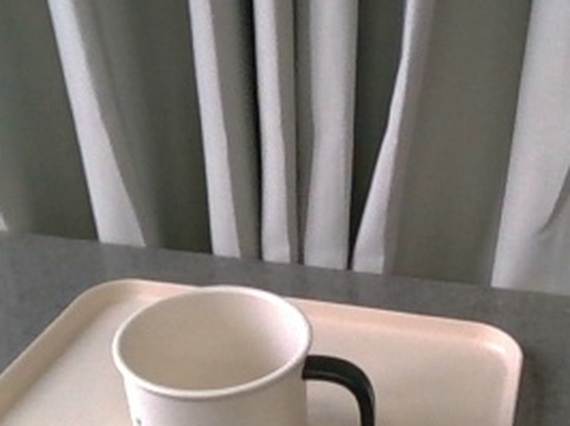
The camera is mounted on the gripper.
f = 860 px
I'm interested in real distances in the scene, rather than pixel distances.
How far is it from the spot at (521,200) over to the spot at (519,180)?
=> 14 millimeters
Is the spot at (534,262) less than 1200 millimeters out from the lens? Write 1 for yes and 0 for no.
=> 1
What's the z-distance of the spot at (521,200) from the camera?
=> 578 millimeters
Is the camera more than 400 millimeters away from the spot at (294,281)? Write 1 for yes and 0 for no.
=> 1
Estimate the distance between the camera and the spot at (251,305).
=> 450 millimeters
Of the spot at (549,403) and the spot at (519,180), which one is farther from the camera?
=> The spot at (519,180)
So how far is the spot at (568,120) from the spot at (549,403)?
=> 176 millimeters
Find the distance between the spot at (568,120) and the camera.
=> 531 millimeters
